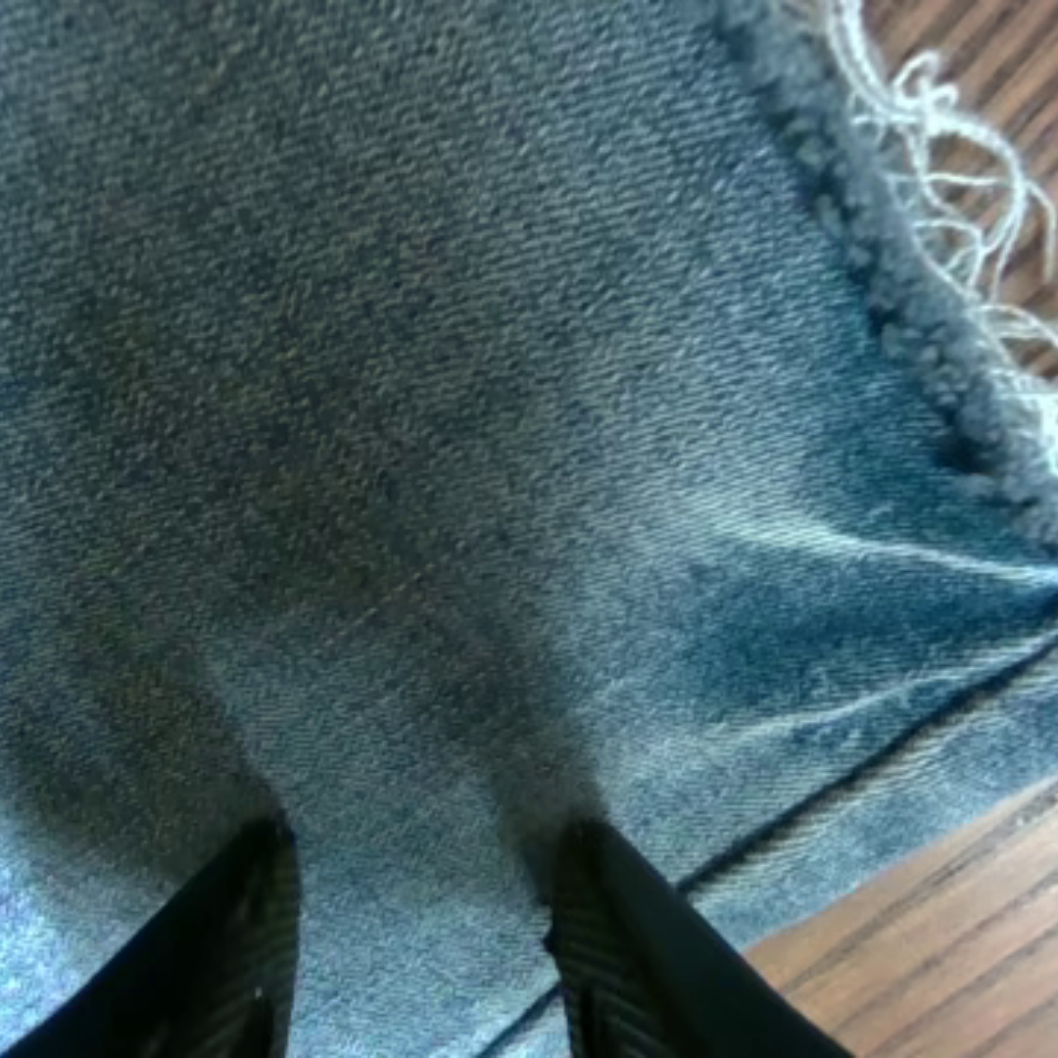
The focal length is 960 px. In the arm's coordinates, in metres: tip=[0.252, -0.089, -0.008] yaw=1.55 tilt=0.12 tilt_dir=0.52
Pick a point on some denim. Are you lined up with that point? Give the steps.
Denim: at (227, 409)
Going straight down, the gripper lands at: (420, 860)
Offset right in the picture ≈ -0.014 m
Offset up in the picture ≈ 0.050 m
Picture right, in the arm's axes = (cos(yaw), sin(yaw)) = (cos(1.55), sin(1.55)) = (0.021, 1.000)
Picture up, in the arm's axes = (-sin(yaw), cos(yaw)) = (-1.000, 0.021)
Move = offset right × picture right + offset up × picture up = -0.014 × (0.021, 1.000) + 0.050 × (-1.000, 0.021) = (-0.050, -0.013) m
Goal = tip + move = (0.252, -0.089) + (-0.050, -0.013) = (0.202, -0.102) m
Length of the move = √((-0.050)² + (-0.013)²) = 0.052 m
Lined up (within 0.02 m)? 0.052 ≥ 0.02, so no
